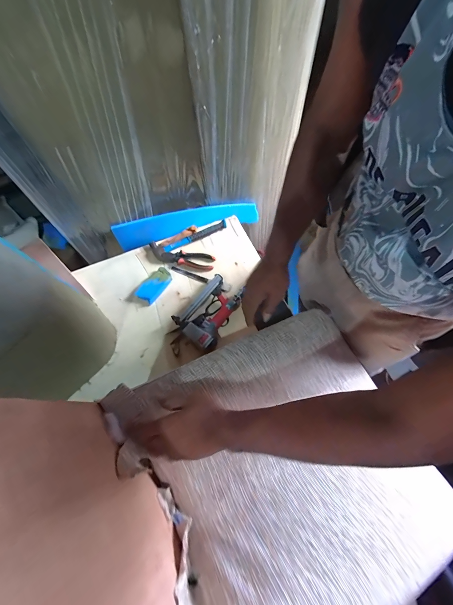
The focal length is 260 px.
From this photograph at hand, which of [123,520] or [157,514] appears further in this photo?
[157,514]

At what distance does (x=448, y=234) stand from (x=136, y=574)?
0.55 meters

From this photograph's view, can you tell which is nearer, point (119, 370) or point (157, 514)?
point (157, 514)

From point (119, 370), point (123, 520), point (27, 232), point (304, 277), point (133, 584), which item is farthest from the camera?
point (27, 232)

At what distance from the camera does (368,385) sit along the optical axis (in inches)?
23.15

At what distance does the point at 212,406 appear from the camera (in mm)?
392

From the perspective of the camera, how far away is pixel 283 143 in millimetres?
801

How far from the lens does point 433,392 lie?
0.24 m

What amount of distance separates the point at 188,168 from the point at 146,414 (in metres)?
0.73

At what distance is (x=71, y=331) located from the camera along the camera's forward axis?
607mm

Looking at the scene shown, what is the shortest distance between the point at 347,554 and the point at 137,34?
1.05 m

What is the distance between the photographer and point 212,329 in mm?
721

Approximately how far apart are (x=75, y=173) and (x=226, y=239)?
0.53 metres

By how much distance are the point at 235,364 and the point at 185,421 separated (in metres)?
0.16

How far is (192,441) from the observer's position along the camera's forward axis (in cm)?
37.7

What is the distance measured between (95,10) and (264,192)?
24.29 inches

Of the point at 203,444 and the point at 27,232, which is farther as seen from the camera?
the point at 27,232

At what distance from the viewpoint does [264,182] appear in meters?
0.90

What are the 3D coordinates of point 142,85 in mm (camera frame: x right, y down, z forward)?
(-207, -534, 631)

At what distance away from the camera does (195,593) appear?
45.9 cm

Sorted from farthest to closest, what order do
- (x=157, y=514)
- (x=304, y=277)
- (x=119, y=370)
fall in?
(x=304, y=277)
(x=119, y=370)
(x=157, y=514)

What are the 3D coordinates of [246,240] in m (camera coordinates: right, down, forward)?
(0.071, -0.216, 0.901)

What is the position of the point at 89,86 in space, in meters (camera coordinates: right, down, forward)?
(-0.296, -0.465, 0.554)
